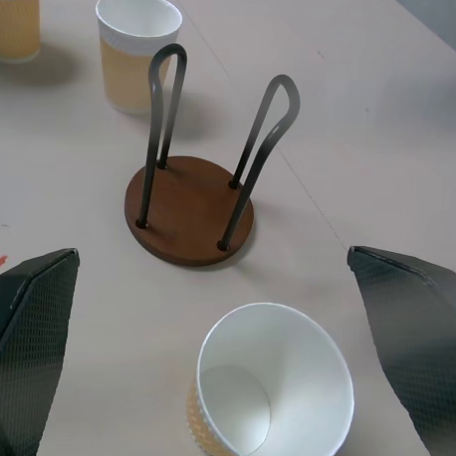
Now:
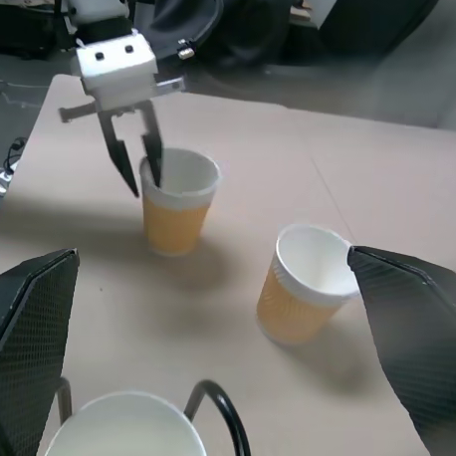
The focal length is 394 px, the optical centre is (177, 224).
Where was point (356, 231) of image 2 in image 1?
[198, 19]
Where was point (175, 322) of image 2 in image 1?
[30, 113]
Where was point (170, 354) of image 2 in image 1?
[29, 137]
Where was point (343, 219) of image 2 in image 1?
[186, 11]
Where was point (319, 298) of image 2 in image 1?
[144, 48]
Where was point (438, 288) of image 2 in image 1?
on the gripper
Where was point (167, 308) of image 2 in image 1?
[20, 104]
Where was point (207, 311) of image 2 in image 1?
[60, 100]
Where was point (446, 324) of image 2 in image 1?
on the gripper
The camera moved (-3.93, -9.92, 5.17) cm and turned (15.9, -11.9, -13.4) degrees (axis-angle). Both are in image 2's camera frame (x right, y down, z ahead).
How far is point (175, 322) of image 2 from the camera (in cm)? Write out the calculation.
Match in image 1: (30, 113)
Lens distortion: small
With the camera's turn undone = (30, 113) rotated by (-15.9, 11.9, 13.4) degrees = (136, 208)
Disparity in y = 208 - 322 = -114 px
Pixels from centre = 208 - 224 = -16 px
Depth = (focal length · move down - pixels from centre · move ahead) / disparity = (394 · (-9.92) - (-16) · 5.17) / (-114) = (-3908.48 - (-82.72)) / (-114) = -3825.76 / (-114) = 33.6 cm
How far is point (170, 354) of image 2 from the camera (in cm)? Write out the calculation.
Match in image 1: (29, 137)
Lens distortion: small
With the camera's turn undone = (29, 137) rotated by (-15.9, 11.9, 13.4) degrees = (129, 228)
Disparity in y = 228 - 354 = -126 px
Pixels from centre = 228 - 224 = 4 px
Depth = (focal length · move down - pixels from centre · move ahead) / disparity = (394 · (-9.92) - 4 · 5.17) / (-126) = (-3908.48 - 20.68) / (-126) = -3929.16 / (-126) = 31.2 cm
